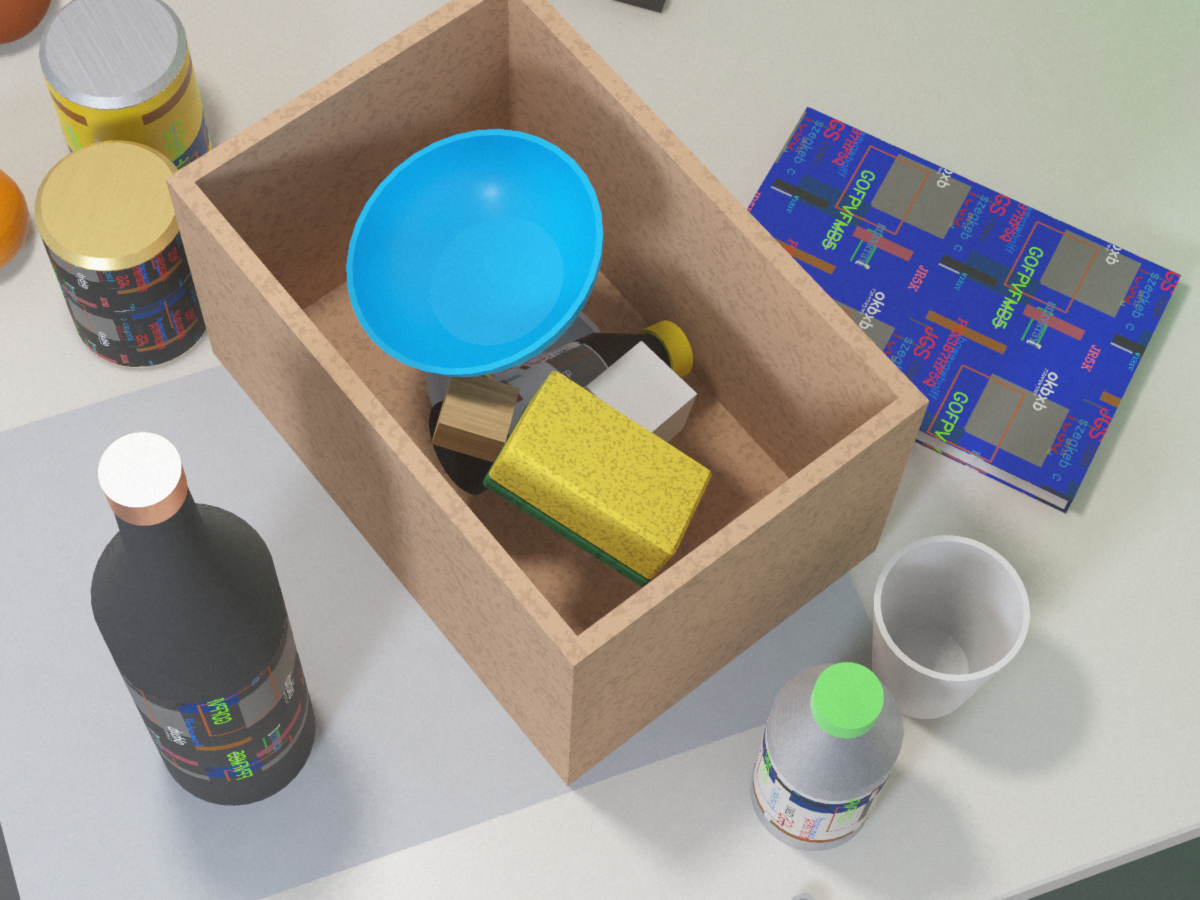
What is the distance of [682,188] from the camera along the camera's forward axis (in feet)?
3.433

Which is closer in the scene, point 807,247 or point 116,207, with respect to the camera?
point 116,207

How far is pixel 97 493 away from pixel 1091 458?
509 millimetres

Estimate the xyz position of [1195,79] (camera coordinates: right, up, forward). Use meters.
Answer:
(0.338, 0.210, 1.270)

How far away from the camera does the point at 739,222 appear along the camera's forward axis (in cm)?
102.2

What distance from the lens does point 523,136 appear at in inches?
40.92

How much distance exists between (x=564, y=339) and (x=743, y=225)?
174 mm

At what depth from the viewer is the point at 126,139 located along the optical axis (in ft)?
3.743

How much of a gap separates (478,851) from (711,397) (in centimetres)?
26.9

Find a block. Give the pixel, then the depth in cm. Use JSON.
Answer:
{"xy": [475, 416], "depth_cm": 102.4}

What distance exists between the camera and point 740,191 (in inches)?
48.41

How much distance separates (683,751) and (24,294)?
42.7 centimetres

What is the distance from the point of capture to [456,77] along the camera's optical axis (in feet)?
3.639

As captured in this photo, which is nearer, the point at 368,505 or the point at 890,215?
the point at 368,505

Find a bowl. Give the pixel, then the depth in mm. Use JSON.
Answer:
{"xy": [475, 253], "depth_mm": 1065}

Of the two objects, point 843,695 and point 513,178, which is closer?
point 843,695

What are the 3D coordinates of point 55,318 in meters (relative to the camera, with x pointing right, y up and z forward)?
(-0.288, 0.070, 1.184)

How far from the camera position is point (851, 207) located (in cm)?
120.9

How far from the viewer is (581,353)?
1.088 m
